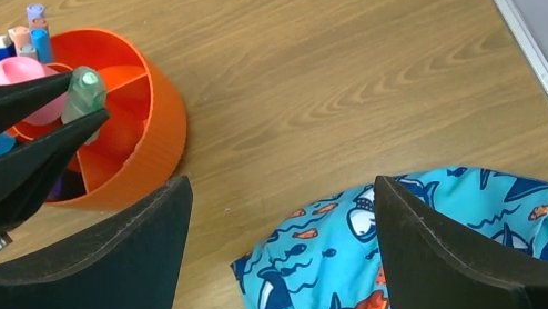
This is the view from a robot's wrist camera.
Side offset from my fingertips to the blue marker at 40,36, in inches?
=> 7.6 inches to the left
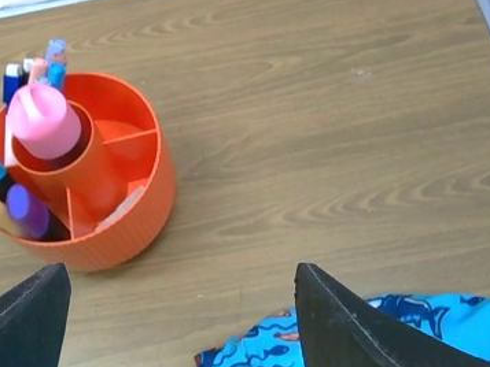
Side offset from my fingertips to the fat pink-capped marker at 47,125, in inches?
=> 3.6 inches to the left
